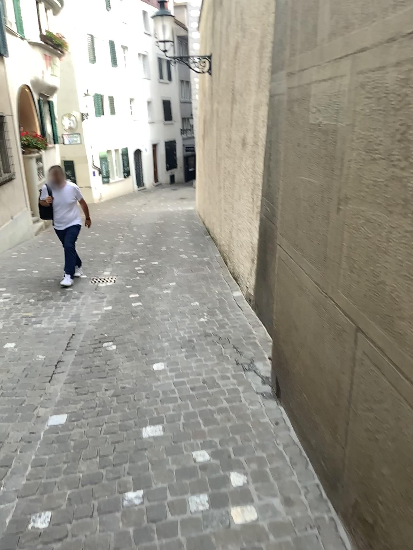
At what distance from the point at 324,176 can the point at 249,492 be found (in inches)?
55.5

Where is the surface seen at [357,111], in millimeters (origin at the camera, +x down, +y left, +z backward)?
(-523, -503, -1518)

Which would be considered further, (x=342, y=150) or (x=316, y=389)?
(x=316, y=389)

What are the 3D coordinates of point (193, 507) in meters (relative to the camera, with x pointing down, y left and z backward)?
(1.02, 0.05, -1.96)

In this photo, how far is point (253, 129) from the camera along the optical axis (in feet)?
13.9

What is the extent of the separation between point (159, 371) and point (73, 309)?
201 cm

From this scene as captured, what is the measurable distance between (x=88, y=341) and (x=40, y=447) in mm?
1558

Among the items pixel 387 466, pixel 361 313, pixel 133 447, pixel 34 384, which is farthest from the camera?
pixel 34 384

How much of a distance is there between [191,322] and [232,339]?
0.60 meters

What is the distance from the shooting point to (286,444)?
7.65ft

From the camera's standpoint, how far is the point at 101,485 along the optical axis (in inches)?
84.4

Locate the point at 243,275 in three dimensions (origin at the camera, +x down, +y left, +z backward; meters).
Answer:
(0.06, -0.40, -4.86)

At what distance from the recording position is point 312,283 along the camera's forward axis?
2.07 m

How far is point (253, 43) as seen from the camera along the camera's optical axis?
4.19 metres

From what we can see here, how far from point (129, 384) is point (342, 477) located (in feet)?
5.66

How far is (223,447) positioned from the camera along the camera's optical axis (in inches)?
92.8

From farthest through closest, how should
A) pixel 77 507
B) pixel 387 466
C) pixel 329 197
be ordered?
pixel 77 507 → pixel 329 197 → pixel 387 466

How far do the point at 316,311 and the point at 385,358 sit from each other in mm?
648

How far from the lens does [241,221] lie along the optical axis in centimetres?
488

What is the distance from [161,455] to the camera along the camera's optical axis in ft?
7.63

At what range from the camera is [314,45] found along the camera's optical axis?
190 cm

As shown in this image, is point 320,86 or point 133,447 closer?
point 320,86

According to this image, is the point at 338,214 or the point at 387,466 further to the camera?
the point at 338,214
